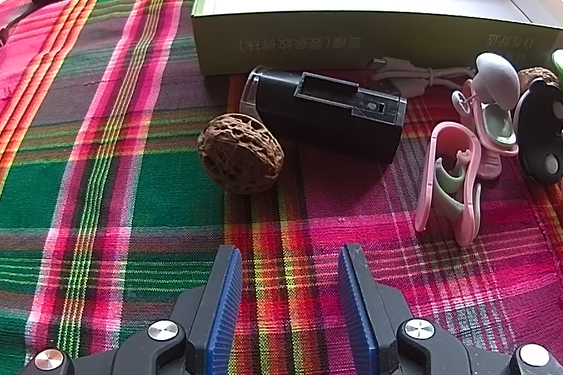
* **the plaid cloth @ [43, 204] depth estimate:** 14.4 cm.
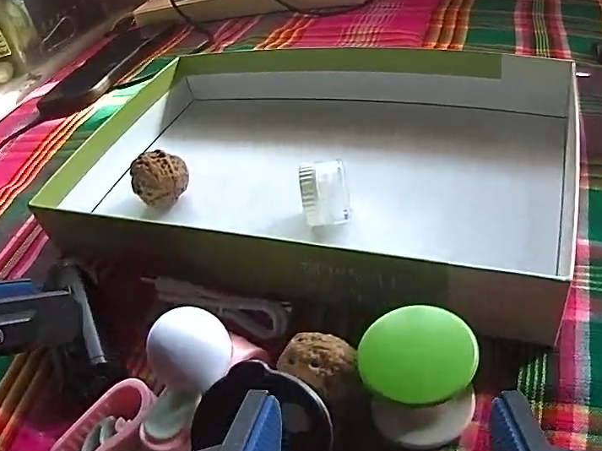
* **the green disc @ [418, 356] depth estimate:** 14.0 cm.
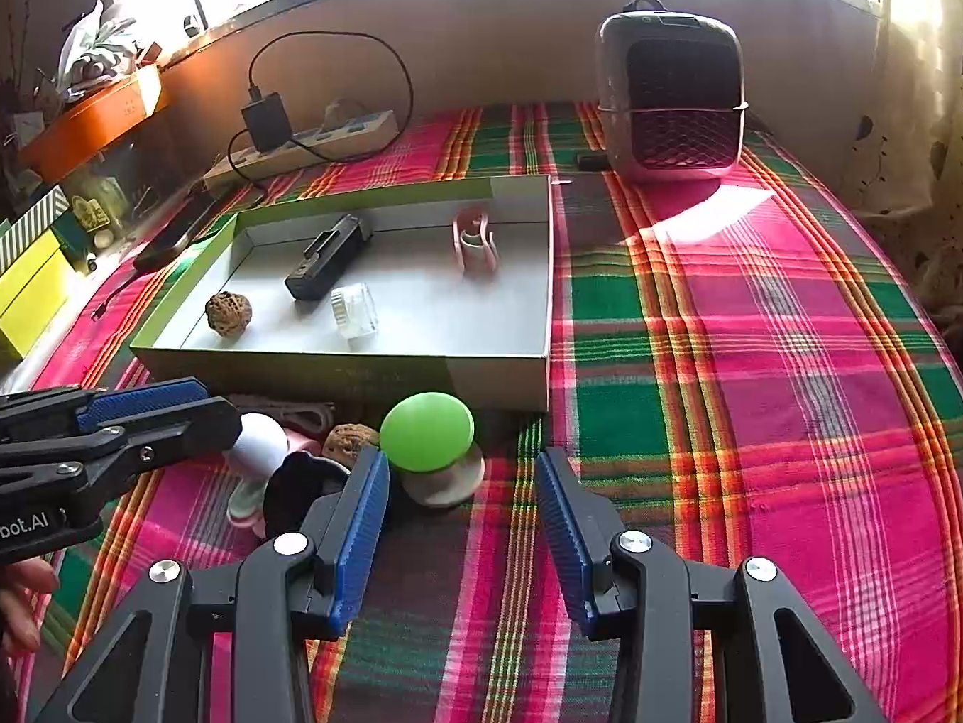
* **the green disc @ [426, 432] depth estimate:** 14.7 cm.
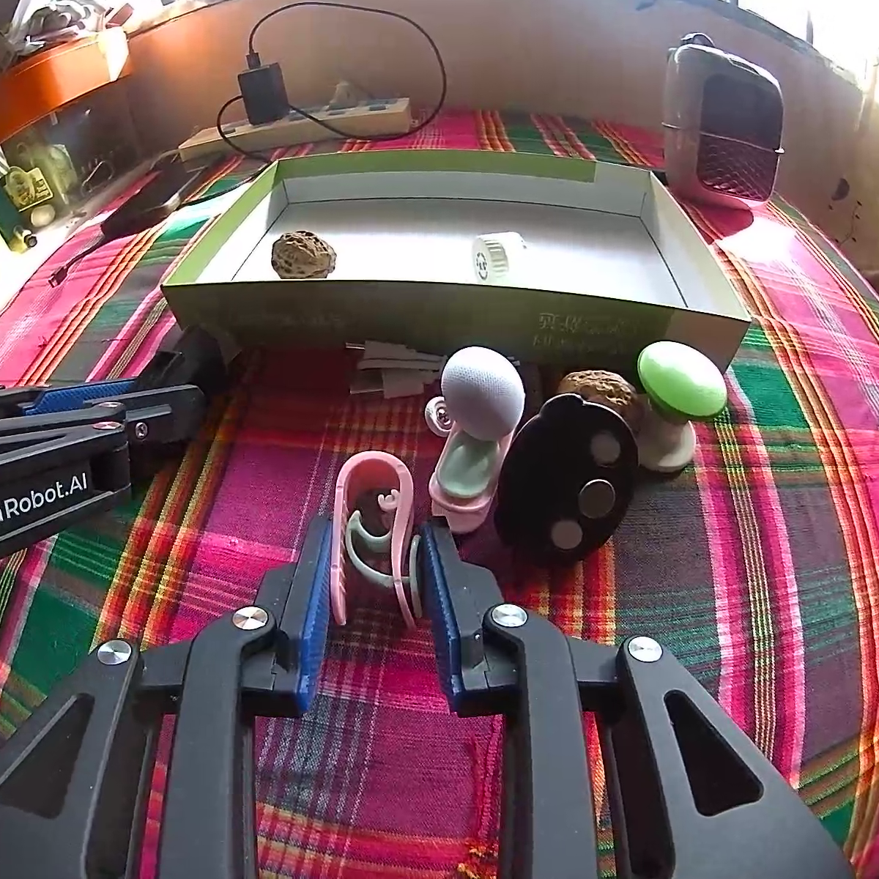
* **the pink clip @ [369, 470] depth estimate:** 12.7 cm.
